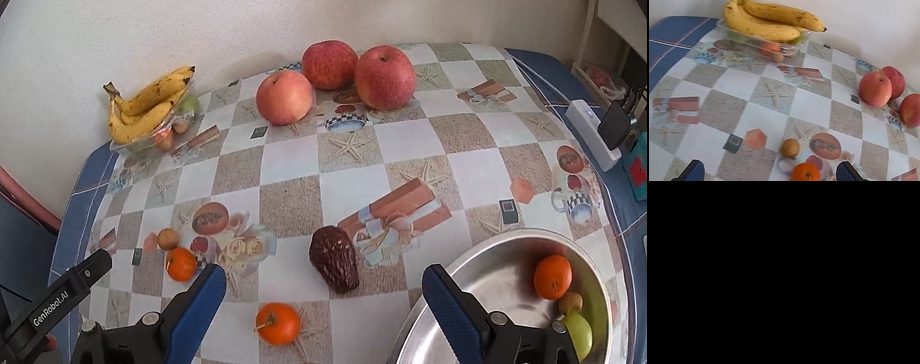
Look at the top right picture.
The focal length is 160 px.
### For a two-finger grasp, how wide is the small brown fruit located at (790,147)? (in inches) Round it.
1 inch

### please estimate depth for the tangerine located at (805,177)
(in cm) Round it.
18 centimeters

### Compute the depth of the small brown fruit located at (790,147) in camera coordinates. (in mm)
199 millimeters

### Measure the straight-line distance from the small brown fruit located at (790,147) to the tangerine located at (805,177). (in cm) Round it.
4 centimeters

